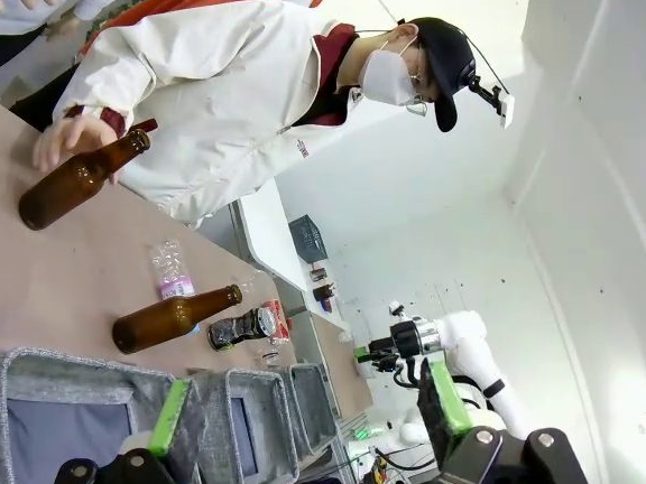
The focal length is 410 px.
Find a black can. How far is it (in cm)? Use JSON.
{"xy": [258, 324], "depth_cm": 75.3}
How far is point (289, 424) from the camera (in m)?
0.791
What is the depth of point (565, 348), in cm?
301.0
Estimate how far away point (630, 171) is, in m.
1.516
